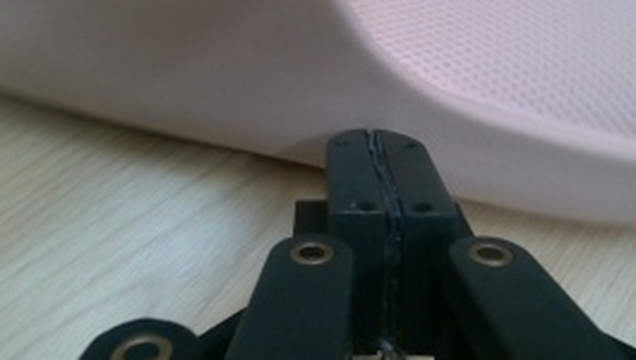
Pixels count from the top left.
### What is the direct line distance between point (118, 49) and point (75, 238) (cm)? Format: JSON
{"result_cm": 3.9}

### Give me the range from the camera to point (118, 49). Answer in cm. Format: JSON
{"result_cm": 10.0}

### Quick one: how much further out is point (558, 248) than point (183, 54) (cm)? Format: JSON
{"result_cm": 2.5}

### camera to point (579, 248) distance pls
Answer in cm. Format: JSON
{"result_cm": 12.5}

### How far would I have to move to get from point (330, 61) to point (558, 248) in a straight line (cm)? Format: JSON
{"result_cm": 7.3}

### At what distance from the camera does point (75, 238) appear (cm)? Format: JSON
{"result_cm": 10.7}

### Point (330, 61) vs point (181, 145), which is nearer the lens? Format: JSON
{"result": "point (330, 61)"}

